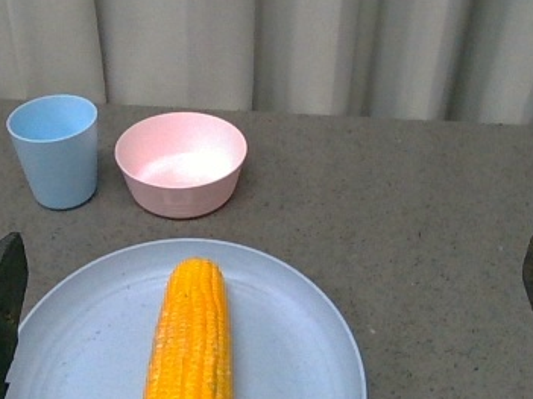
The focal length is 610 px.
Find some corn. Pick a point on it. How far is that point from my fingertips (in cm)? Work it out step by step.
Where the fingertips would meet: at (260, 247), depth ≈ 10.0 cm
Corn: at (187, 367), depth ≈ 34.7 cm
Forward = object depth - fingertip depth = 34.7 - 10.0 = 24.7 cm
Right of the fingertips ≈ -2.3 cm
Down from the fingertips ≈ 12.5 cm
Distance = sqrt(forward^2 + right^2 + down^2) = sqrt(24.7^2 + (-2.3)^2 + 12.5^2) = 27.8 cm
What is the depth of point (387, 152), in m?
0.631
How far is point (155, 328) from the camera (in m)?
0.388
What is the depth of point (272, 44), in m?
0.684
